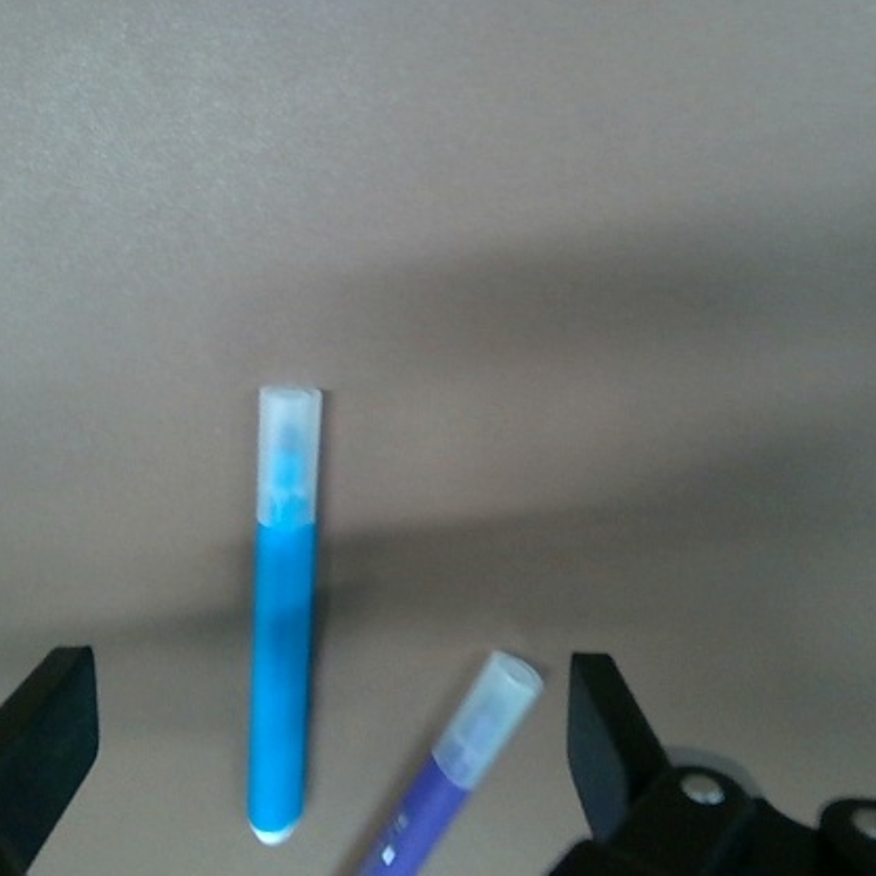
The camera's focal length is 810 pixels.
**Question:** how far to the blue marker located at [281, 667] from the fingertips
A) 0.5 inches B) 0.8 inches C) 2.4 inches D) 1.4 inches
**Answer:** C

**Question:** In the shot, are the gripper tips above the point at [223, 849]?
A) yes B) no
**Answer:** A

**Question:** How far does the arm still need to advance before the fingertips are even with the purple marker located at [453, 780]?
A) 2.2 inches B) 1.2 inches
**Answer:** A

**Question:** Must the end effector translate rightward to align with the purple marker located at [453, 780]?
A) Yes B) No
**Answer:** A

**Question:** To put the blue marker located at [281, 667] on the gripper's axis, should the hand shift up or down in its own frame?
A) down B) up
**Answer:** A

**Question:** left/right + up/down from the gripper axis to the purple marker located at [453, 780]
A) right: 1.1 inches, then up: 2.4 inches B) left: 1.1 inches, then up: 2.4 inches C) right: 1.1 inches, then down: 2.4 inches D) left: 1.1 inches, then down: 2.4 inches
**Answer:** C

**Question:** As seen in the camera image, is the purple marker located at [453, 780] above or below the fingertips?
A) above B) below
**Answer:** B

